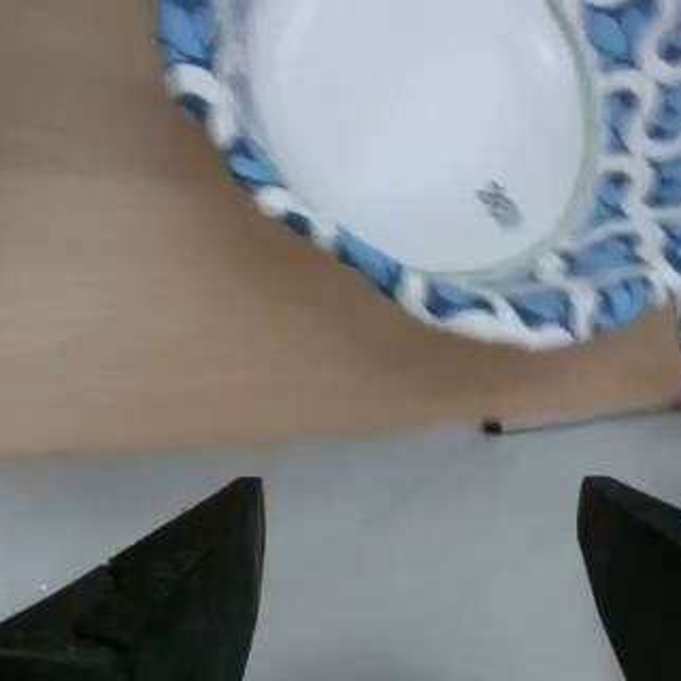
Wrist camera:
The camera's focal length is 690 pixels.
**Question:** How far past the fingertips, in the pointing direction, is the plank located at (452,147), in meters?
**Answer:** around 0.148 m

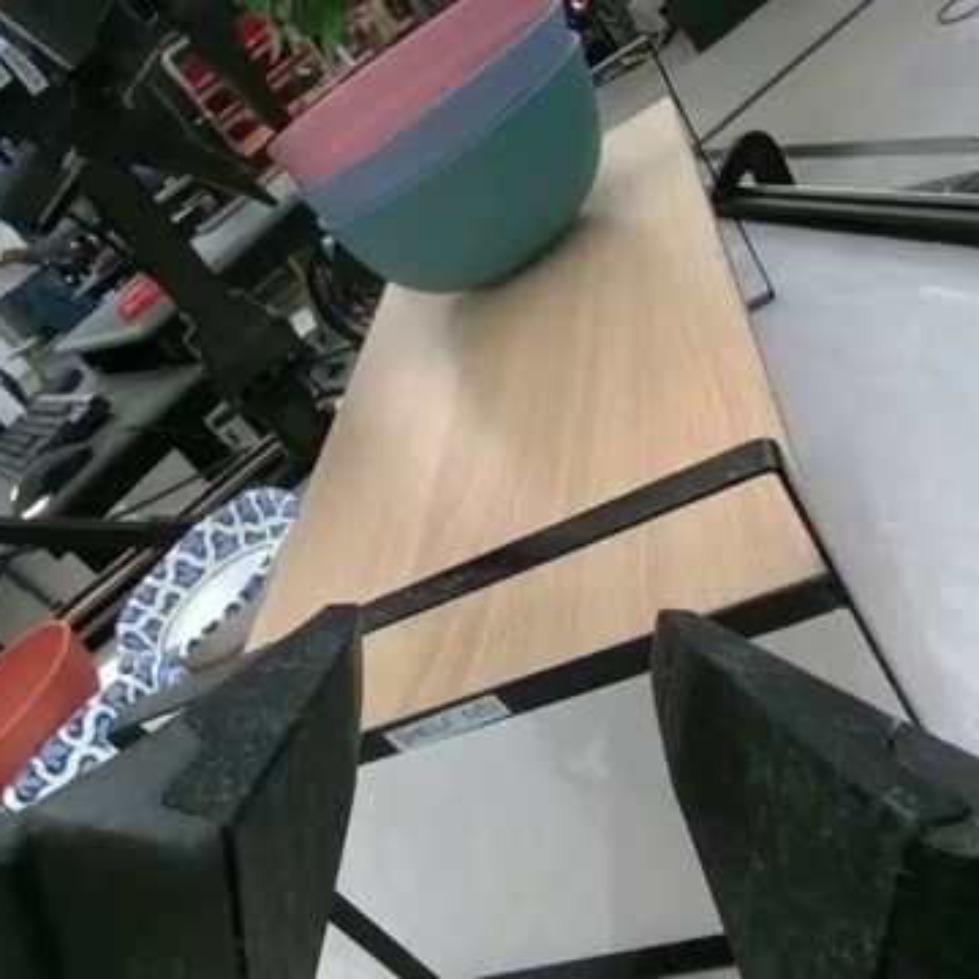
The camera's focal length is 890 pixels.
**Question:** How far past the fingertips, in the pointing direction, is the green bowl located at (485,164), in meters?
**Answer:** around 0.370 m

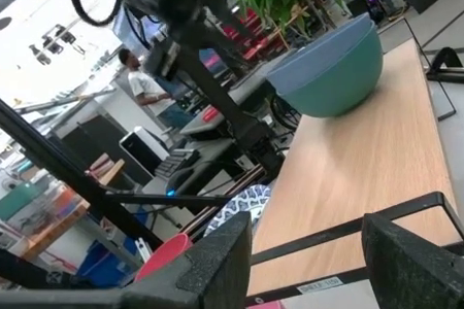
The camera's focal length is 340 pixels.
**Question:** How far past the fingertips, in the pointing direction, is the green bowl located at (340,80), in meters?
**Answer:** around 0.361 m

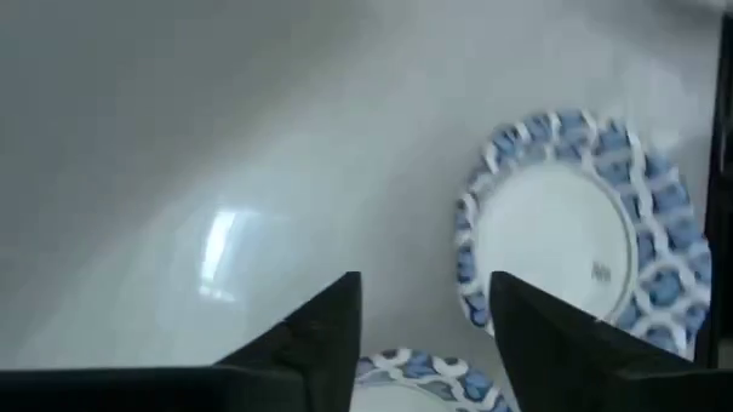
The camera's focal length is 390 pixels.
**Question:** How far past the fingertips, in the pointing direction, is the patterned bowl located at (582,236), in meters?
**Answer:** around 0.175 m

